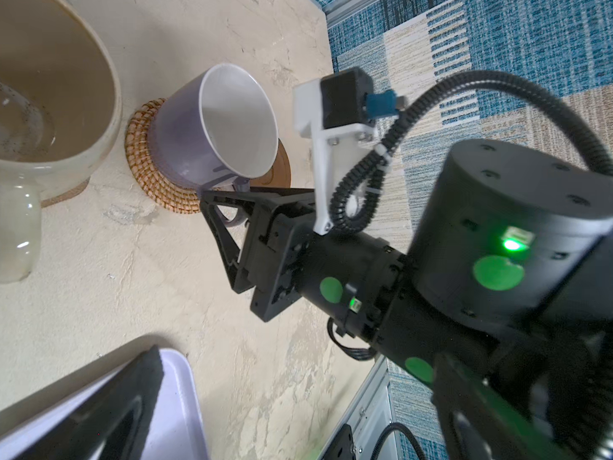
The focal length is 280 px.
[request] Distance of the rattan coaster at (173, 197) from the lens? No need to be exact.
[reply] approx. 27cm
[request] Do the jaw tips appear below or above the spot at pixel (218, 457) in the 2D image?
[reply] above
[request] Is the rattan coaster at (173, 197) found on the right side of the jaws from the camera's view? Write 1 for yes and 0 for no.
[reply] 0
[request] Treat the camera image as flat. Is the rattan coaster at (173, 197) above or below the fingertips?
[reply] above
